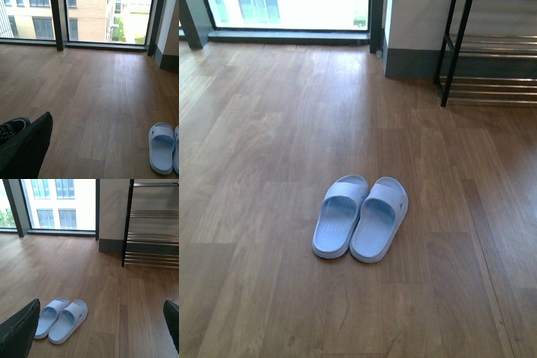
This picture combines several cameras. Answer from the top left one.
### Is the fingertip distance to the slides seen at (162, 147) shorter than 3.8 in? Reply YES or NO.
YES.

